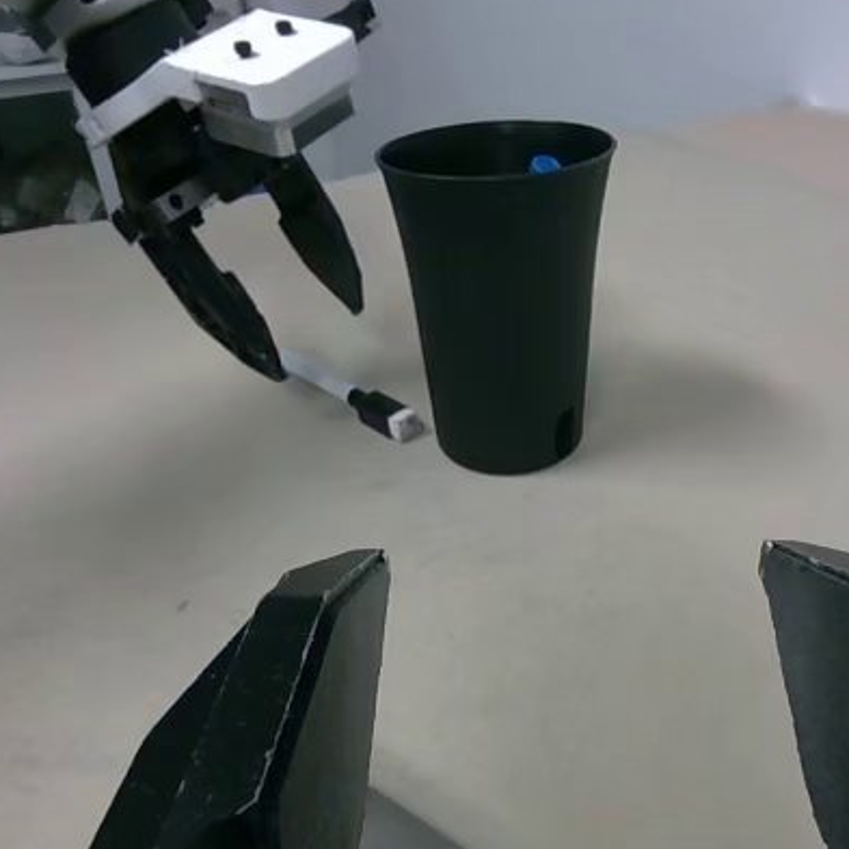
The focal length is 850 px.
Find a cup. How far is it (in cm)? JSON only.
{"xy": [500, 290], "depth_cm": 26.2}
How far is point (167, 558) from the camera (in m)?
0.284
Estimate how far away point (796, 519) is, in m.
0.290
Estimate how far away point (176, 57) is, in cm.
25.5
